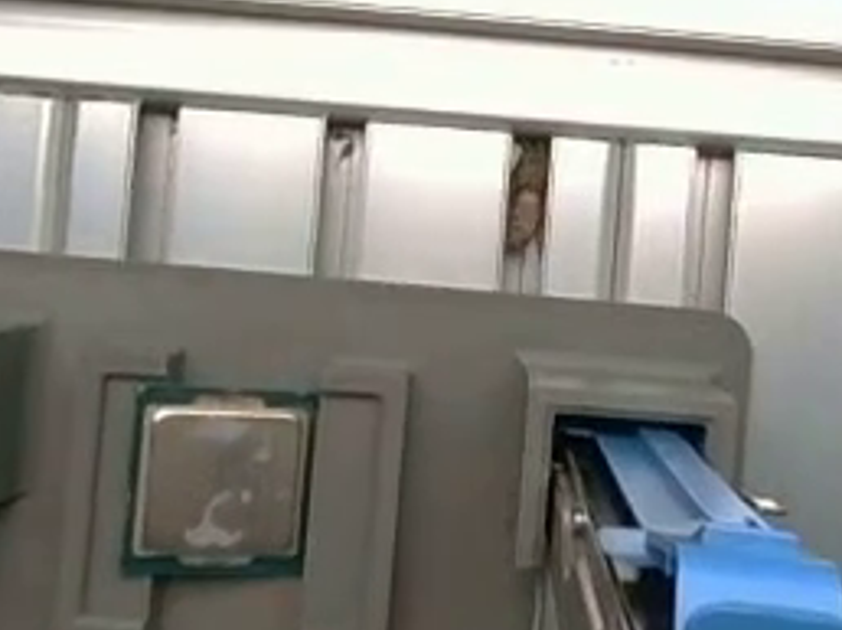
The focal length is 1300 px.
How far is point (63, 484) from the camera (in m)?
0.26
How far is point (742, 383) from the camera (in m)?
0.28
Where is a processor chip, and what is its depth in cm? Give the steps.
Location: (220, 458)
Edges: (211, 572), (226, 393)
Apparent span = sqrt((226 - 211)^2 + (572 - 393)^2) = 180 px
Physical span ≈ 3.6 cm
Distance = focal length * physical span / apparent span = 1300 * 3.6 / 180 = 26.0 cm
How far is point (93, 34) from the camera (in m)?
0.28
